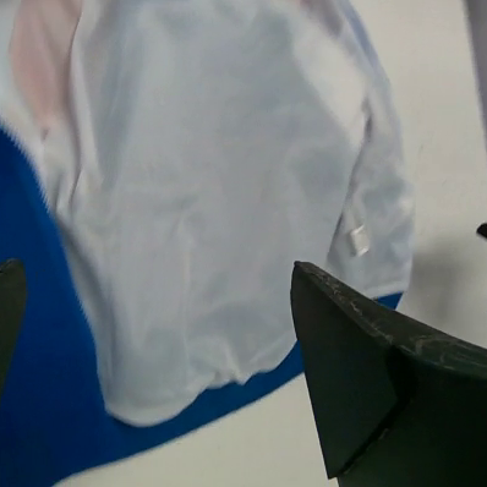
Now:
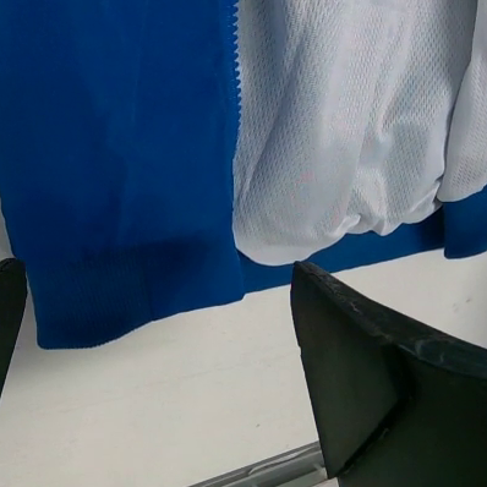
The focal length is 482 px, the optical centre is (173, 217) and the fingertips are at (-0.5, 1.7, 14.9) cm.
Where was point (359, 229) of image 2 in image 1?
[217, 383]
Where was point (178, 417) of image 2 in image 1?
out of view
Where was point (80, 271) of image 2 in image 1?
out of view
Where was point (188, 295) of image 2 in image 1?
[81, 456]
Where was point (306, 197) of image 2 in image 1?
[151, 371]
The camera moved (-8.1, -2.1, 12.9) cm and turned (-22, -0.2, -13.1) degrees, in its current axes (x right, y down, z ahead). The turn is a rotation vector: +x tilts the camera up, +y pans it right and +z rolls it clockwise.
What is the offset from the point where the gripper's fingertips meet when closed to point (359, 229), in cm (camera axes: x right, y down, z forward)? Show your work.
Match in image 1: (217, 383)
Lens distortion: small
Without the rotation = (217, 383) rotated by (22, 0.2, 13.1) degrees = (200, 199)
Parallax in x = 200 - 359 = -159 px
Pixels from centre = 200 - 173 = 27 px
Depth = (focal length * move right - pixels from centre * move ahead) / parallax = (482 * (-8.1) - 27 * 12.9) / (-159) = (-3904.2 - 348.3) / (-159) = -4252.5 / (-159) = 26.7 cm
Right of the camera = (x - centre x) * depth / focal length = (359 - 173) * 26.7 / 482 = 10.3 cm
Down from the camera = (y - centre y) * depth / focal length = (229 - 217) * 26.7 / 482 = 0.7 cm
Offset = (right, down, depth) - fingertips = (10.3, 0.7, 26.7) - (-0.5, 1.7, 14.9) = (10.8, -1.0, 11.8) cm
If I closed now, would that point be between the fingertips? no
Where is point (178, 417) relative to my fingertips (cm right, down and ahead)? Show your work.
Match in image 1: out of view, so can't triangulate
Estimated depth: about 29.5 cm
Right of the camera = (x - centre x) * depth / focal length = (178 - 173) * 29.5 / 482 = 0.3 cm
Down from the camera = (y - centre y) * depth / focal length = (417 - 217) * 29.5 / 482 = 12.2 cm
Offset = (right, down, depth) - fingertips = (0.3, 12.2, 29.5) - (-0.5, 1.7, 14.9) = (0.8, 10.5, 14.6) cm
If I closed now, would that point be between the fingertips? no
